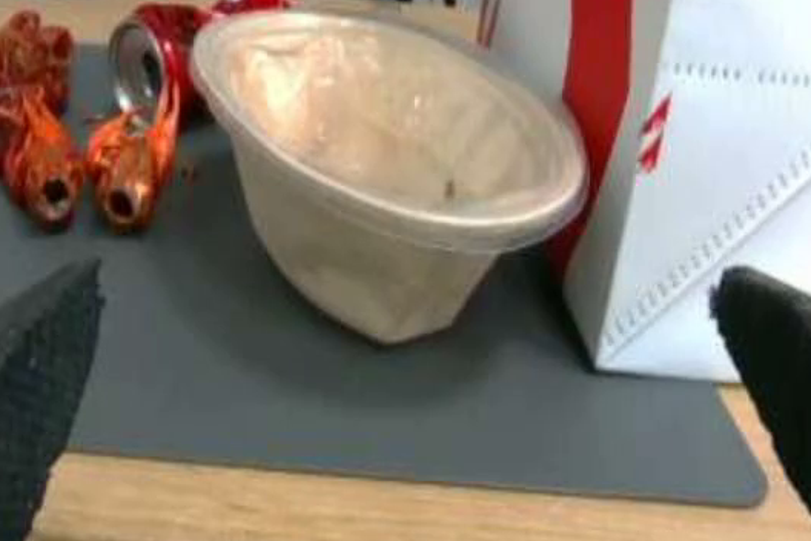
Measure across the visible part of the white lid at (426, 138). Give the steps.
Physical span ≈ 17.0 cm
Opposite edges: (192, 60), (584, 191)
Apparent span = √((584 - 192)² + (191 - 60)²) = 413 px
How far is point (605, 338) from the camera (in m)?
0.295
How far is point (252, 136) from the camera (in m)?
0.276
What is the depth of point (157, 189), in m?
0.377
